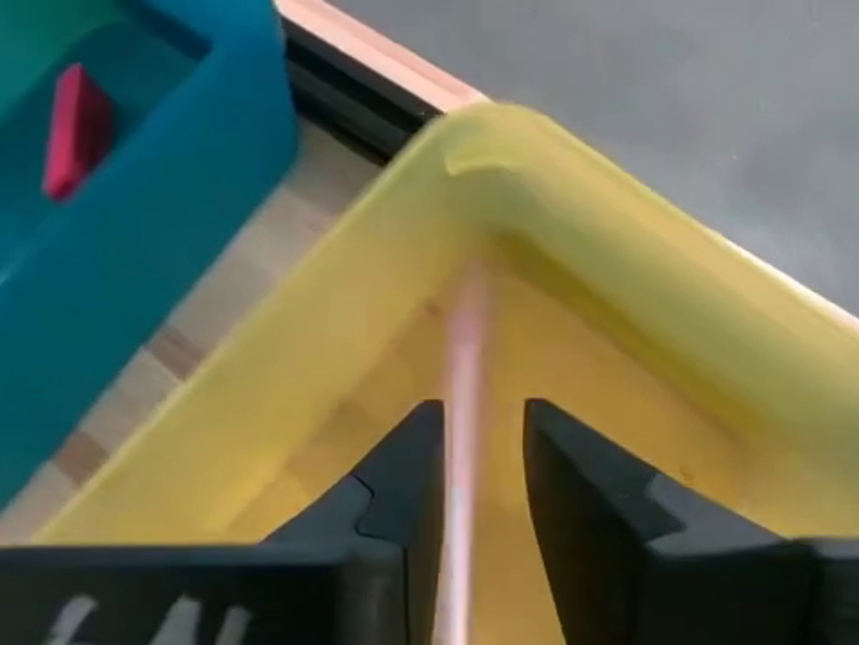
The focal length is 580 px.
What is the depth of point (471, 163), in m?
0.14
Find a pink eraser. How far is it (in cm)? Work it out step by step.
Pixel: (77, 124)
Endpoints: (48, 129), (115, 140)
Span in the image = sqrt((115 - 48)^2 + (140 - 129)^2) = 68 px
Physical span: about 2.3 cm
Depth = focal length * physical span / span in the image = 580 * 2.3 / 68 = 19.6 cm
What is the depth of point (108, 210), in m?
0.14
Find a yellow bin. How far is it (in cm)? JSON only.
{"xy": [693, 307], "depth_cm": 13.9}
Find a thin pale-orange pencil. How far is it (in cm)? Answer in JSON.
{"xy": [466, 412], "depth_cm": 17.7}
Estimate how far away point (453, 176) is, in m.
0.15
